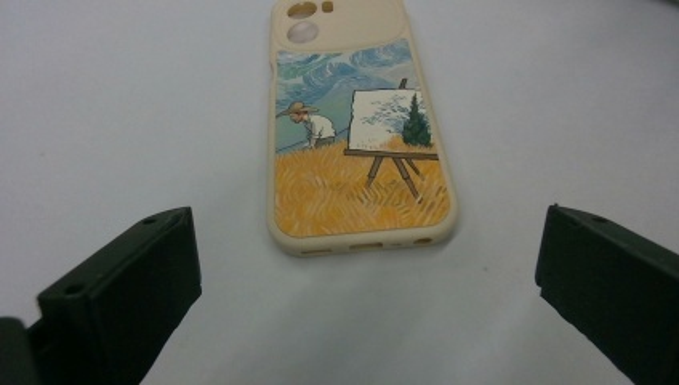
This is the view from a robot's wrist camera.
the spot at pixel (389,313) depth value - 13.7 centimetres
the spot at pixel (647,228) depth value - 14.8 centimetres
the spot at pixel (322,36) depth value - 20.2 centimetres
the spot at pixel (13,133) depth value - 19.1 centimetres
the spot at pixel (445,127) depth value - 18.0 centimetres
